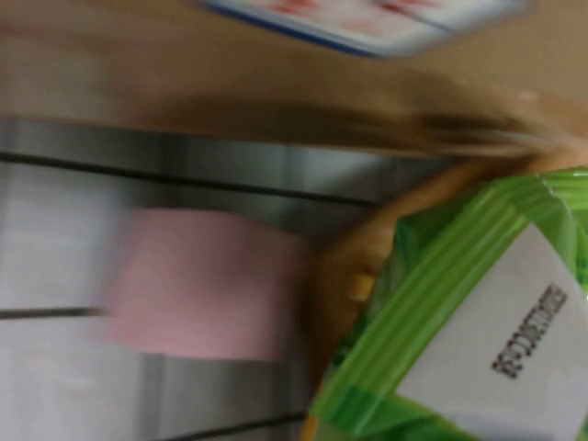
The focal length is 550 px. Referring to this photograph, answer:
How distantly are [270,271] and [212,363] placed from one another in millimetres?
37

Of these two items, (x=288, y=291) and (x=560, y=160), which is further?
(x=560, y=160)

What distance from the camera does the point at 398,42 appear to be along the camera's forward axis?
0.314ft

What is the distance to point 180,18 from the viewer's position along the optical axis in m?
0.092

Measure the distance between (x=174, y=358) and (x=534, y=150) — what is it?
0.156 meters

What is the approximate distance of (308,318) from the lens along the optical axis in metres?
0.198

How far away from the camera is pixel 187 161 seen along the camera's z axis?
190 millimetres

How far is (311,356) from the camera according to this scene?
201 mm

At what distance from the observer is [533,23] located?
0.306 ft

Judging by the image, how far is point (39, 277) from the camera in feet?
0.524

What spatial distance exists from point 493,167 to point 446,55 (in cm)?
14.2

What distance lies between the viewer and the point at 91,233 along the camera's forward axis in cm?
16.9

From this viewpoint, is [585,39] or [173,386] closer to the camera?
[585,39]

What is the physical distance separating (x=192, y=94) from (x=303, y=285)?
0.289ft

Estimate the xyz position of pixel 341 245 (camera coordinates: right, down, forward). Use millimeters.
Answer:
(19, 7, 205)

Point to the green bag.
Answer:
(460, 303)

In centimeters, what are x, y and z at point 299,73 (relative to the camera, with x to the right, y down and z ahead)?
(0.2, -3.3, 11.9)

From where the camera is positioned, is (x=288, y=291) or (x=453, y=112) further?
(x=288, y=291)
